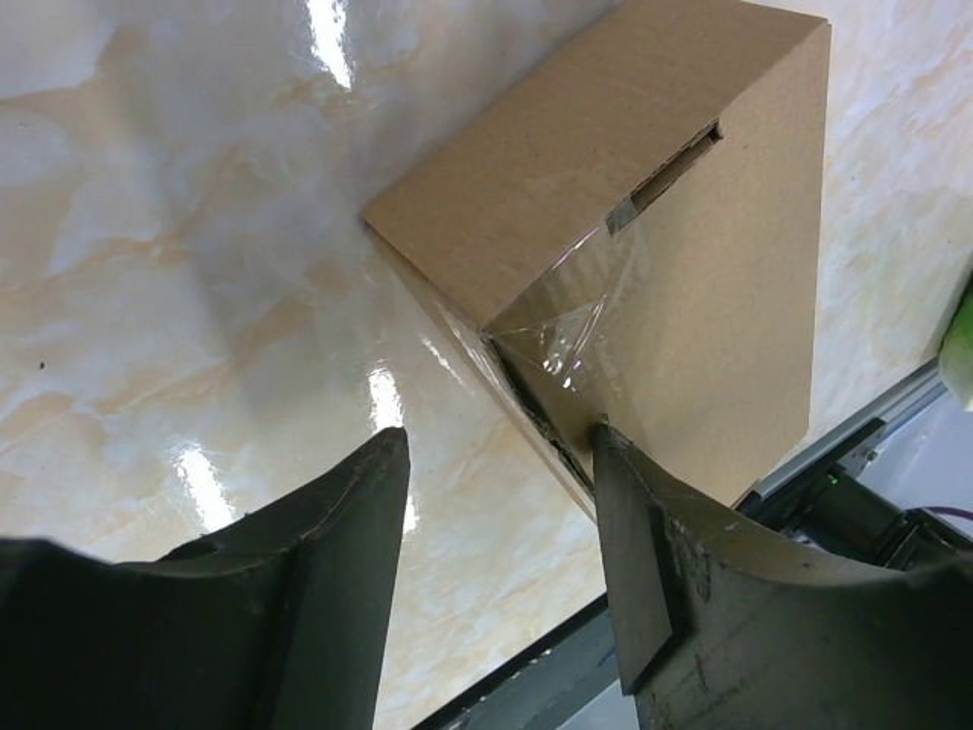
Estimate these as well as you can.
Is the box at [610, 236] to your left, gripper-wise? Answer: no
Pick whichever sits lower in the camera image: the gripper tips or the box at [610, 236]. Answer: the gripper tips
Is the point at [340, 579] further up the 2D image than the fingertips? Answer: no
